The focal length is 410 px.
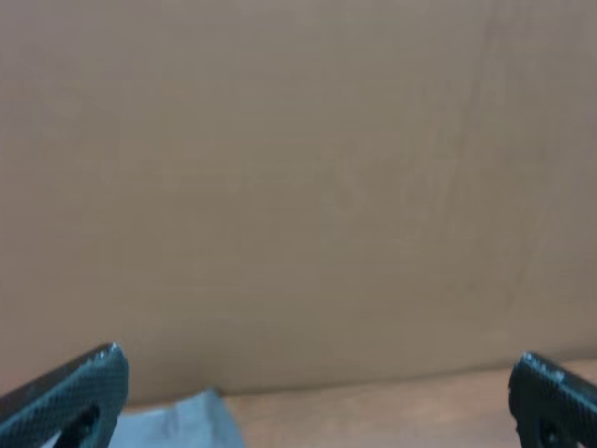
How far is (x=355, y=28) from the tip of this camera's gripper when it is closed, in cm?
33.4

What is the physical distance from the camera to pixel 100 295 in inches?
20.94

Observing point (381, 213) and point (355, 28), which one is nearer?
point (355, 28)

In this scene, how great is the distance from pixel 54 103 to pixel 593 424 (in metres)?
0.449

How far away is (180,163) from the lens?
16.77 inches

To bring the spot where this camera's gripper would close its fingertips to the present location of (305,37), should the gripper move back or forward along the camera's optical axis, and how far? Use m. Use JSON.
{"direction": "forward", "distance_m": 0.262}

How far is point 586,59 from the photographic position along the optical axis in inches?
14.81

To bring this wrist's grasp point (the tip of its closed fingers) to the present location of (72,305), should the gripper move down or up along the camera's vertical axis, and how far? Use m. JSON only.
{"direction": "down", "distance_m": 0.072}

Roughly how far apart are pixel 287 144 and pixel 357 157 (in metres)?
0.075

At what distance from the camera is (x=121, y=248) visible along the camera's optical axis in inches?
19.23

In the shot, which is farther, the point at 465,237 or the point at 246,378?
the point at 246,378

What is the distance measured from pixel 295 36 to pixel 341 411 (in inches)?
21.22

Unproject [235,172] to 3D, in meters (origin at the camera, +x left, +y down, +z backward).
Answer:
(0.066, -0.055, -0.433)

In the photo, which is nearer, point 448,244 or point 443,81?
point 443,81

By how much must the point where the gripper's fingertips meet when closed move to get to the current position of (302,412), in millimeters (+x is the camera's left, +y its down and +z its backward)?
(-3, 262, -538)

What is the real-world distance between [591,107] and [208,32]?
0.393 metres

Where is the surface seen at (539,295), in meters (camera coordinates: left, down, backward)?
(-0.357, 0.106, -0.575)

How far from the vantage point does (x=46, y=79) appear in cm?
37.3

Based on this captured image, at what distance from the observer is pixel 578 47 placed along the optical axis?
14.54 inches

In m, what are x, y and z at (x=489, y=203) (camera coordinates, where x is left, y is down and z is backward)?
(-0.229, -0.025, -0.470)

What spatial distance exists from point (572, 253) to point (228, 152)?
475 mm

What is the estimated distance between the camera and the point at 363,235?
1.609ft

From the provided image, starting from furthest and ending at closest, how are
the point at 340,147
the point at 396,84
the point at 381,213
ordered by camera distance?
the point at 381,213 > the point at 340,147 > the point at 396,84

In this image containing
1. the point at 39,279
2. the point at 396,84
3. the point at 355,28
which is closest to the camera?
the point at 355,28

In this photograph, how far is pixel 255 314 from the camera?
0.562m

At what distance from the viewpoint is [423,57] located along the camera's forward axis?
36.9 centimetres

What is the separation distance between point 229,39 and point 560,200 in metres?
0.422
